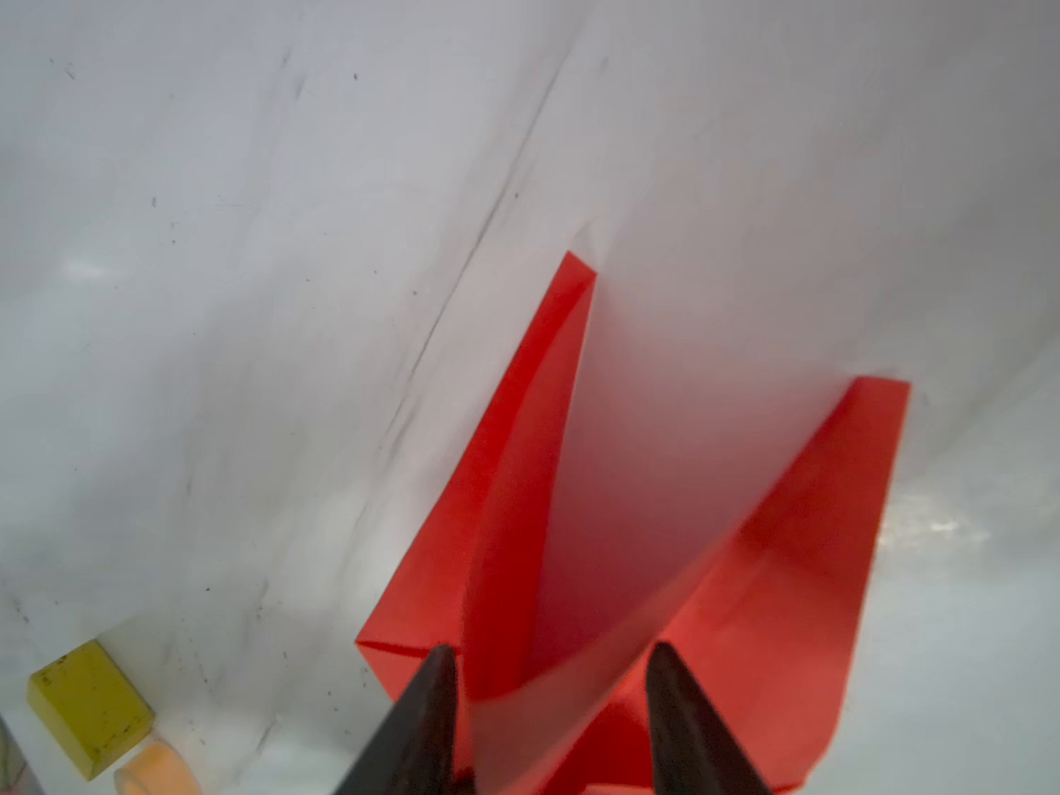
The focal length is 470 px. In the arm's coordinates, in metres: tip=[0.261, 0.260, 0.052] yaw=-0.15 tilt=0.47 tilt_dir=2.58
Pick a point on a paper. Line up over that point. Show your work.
Paper: at (781, 571)
Spot straight below the gripper: (603, 561)
Error right in the picture ≈ 0.043 m
Error up in the picture ≈ 0.011 m, ignoring height (the point only appears below the landing spot because of the viewpoint)
Picture right, in the arm's axes = (cos(yaw), sin(yaw)) = (cos(-0.15), sin(-0.15)) = (0.989, -0.149)
Picture up, in the arm's axes = (-sin(yaw), cos(yaw)) = (0.149, 0.989)
Move = error right × picture right + error up × picture up = 0.043 × (0.989, -0.149) + 0.011 × (0.149, 0.989) = (0.044, 0.004) m
New position = tip + move = (0.261, 0.260) + (0.044, 0.004) = (0.305, 0.264) m
Length of the move = √(0.044² + 0.004²) = 0.044 m
Lined up already (within 0.02 m)? 0.044 ≥ 0.02, so no
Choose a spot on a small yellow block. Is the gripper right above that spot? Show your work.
Small yellow block: at (89, 707)
Spot straight below the gripper: (603, 561)
Error right in the picture ≈ -0.285 m
Error up in the picture ≈ -0.154 m
Picture right, in the arm's axes = (cos(yaw), sin(yaw)) = (cos(-0.15), sin(-0.15)) = (0.989, -0.149)
Picture up, in the arm's axes = (-sin(yaw), cos(yaw)) = (0.149, 0.989)
Move = error right × picture right + error up × picture up = -0.285 × (0.989, -0.149) + (-0.154) × (0.149, 0.989) = (-0.305, -0.110) m
New position = tip + move = (0.261, 0.260) + (-0.305, -0.110) = (-0.044, 0.150) m
Length of the move = √((-0.305)² + (-0.110)²) = 0.324 m
Lined up (within 0.02 m)? 0.324 ≥ 0.02, so no
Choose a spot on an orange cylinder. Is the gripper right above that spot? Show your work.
Orange cylinder: at (158, 786)
Spot straight below the gripper: (603, 561)
Error right in the picture ≈ -0.250 m
Error up in the picture ≈ -0.199 m
Picture right, in the arm's axes = (cos(yaw), sin(yaw)) = (cos(-0.15), sin(-0.15)) = (0.989, -0.149)
Picture up, in the arm's axes = (-sin(yaw), cos(yaw)) = (0.149, 0.989)
Move = error right × picture right + error up × picture up = -0.250 × (0.989, -0.149) + (-0.199) × (0.149, 0.989) = (-0.277, -0.160) m
New position = tip + move = (0.261, 0.260) + (-0.277, -0.160) = (-0.016, 0.100) m
Length of the move = √((-0.277)² + (-0.160)²) = 0.320 m
Lined up (within 0.02 m)? 0.320 ≥ 0.02, so no
